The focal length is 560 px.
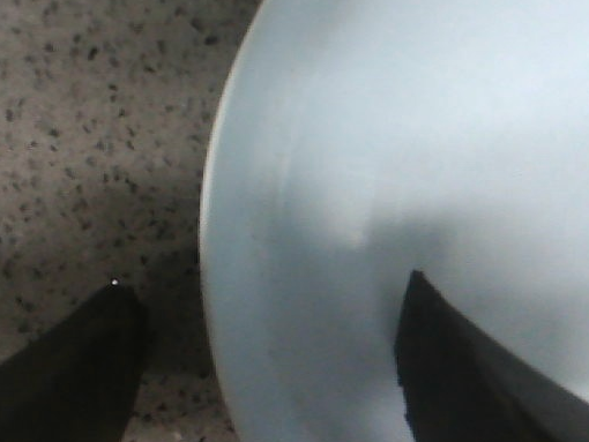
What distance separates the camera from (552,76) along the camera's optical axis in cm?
12.6

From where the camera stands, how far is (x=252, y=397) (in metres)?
0.129

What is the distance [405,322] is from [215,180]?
0.048 meters

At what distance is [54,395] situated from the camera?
0.082m

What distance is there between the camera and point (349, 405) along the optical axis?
0.433 feet

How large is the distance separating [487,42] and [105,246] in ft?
0.311

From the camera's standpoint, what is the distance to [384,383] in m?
0.132

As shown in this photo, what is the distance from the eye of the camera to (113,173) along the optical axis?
12.3 cm

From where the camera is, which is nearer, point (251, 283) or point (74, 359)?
point (74, 359)

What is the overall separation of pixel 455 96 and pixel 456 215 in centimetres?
2.6

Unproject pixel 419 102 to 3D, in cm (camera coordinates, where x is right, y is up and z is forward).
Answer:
(2.7, 2.6, 12.5)

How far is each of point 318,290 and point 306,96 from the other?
43 millimetres

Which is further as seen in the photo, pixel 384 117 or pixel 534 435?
pixel 384 117

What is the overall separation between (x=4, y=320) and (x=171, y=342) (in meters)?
0.037

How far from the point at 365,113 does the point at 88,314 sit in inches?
2.73

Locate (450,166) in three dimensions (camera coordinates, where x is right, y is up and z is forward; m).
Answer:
(0.035, 0.012, 0.127)

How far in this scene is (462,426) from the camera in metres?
0.092

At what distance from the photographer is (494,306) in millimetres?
131

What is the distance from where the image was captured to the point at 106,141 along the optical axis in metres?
0.122

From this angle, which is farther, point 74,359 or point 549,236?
point 549,236

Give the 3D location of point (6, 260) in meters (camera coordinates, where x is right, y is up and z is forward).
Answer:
(-0.064, -0.009, 0.124)
